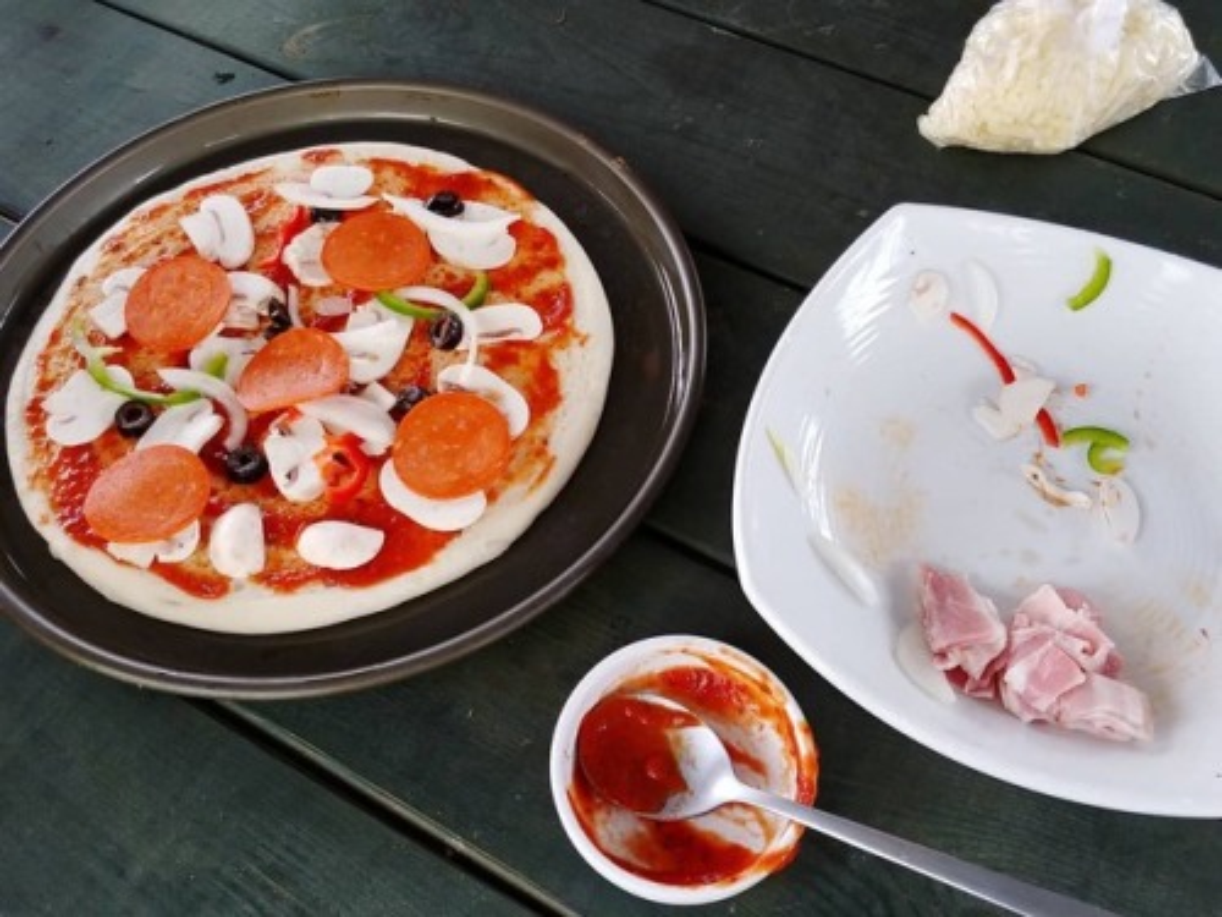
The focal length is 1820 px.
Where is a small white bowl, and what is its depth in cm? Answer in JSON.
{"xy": [753, 759], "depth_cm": 66.0}
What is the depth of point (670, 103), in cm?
90.0
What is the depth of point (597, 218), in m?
0.835
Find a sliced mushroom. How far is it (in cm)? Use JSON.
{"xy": [331, 189], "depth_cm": 84.6}
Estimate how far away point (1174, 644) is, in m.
0.646
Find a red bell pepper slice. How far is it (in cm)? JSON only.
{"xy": [1005, 372], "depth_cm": 71.3}
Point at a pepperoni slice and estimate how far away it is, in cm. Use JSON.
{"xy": [147, 495], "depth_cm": 74.8}
